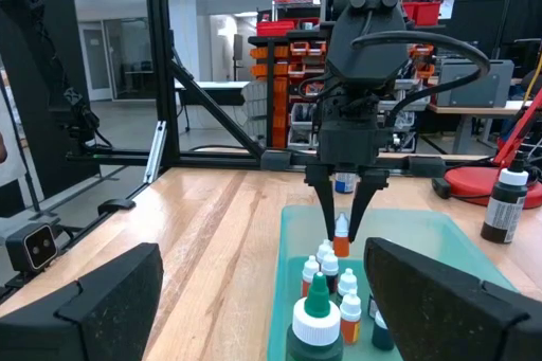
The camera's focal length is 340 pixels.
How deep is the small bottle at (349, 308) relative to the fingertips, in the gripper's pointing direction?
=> 141 millimetres
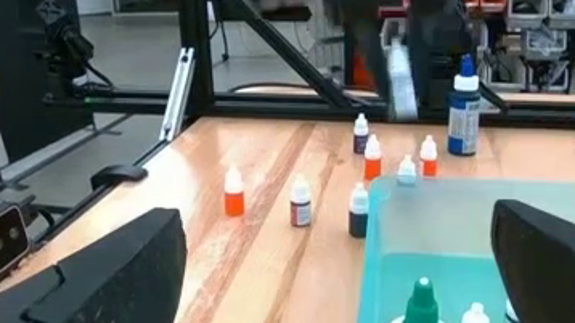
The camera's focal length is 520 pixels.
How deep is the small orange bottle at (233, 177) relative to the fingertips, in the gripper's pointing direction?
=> 357 millimetres
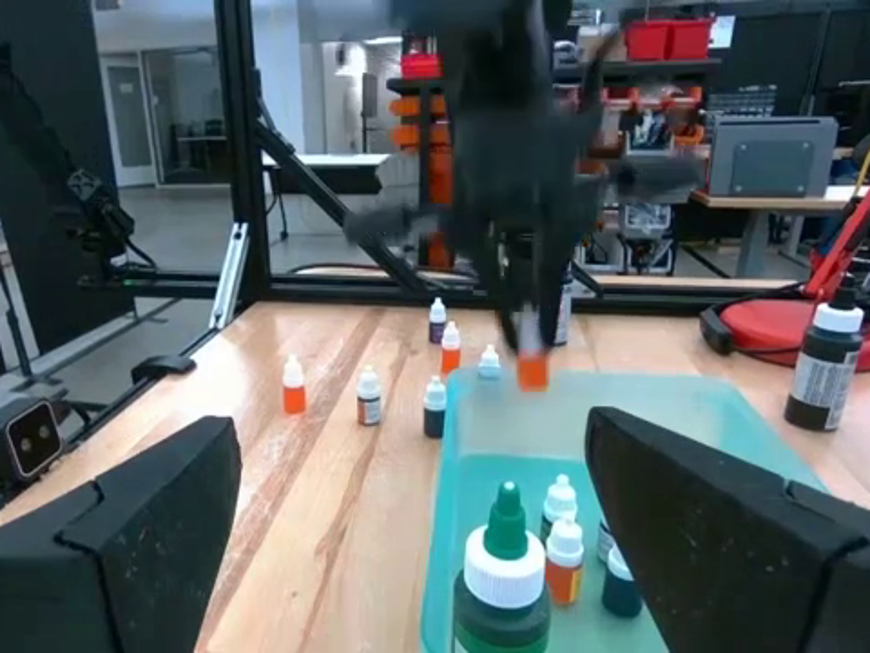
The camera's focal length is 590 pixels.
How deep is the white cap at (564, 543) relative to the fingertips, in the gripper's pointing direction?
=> 138 millimetres
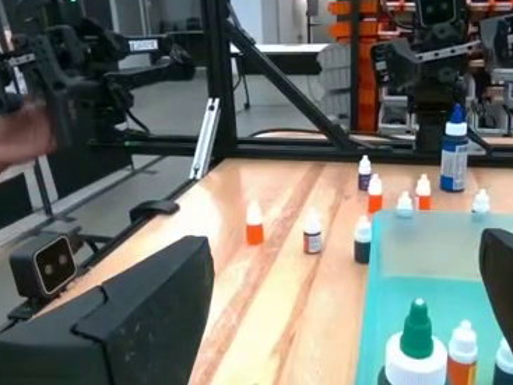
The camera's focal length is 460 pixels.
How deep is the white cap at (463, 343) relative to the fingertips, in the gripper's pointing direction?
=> 137 millimetres
